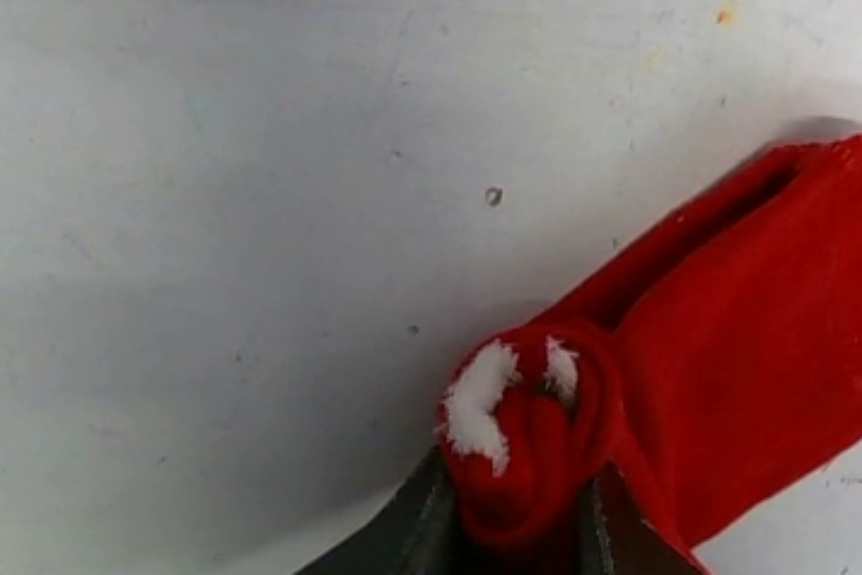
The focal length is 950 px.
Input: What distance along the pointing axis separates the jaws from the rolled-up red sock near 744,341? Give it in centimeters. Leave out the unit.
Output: 2.6
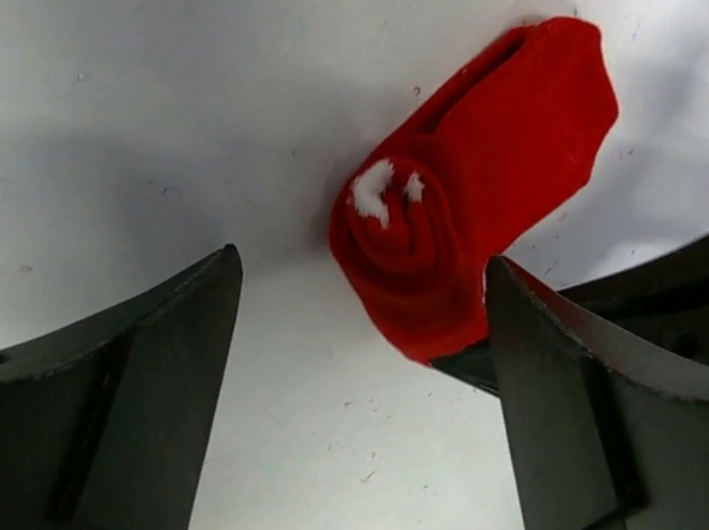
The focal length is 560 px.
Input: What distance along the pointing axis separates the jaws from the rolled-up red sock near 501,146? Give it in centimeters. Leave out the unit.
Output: 4.8
